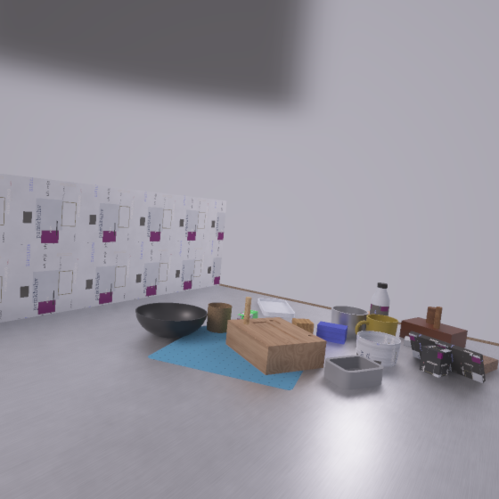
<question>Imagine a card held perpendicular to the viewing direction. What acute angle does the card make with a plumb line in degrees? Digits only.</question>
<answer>5</answer>
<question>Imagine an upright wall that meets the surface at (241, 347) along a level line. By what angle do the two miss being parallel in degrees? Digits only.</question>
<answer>0</answer>
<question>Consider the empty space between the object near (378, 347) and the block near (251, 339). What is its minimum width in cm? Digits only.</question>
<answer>12.3</answer>
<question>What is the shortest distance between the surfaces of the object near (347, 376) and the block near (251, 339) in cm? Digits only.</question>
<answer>2.8</answer>
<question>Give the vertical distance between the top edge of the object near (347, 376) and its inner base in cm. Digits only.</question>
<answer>2.8</answer>
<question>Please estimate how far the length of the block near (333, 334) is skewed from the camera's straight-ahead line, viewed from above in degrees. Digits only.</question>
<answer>70</answer>
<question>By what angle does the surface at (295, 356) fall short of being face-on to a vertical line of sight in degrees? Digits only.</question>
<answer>90</answer>
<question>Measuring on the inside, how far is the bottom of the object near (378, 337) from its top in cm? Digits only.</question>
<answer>5.1</answer>
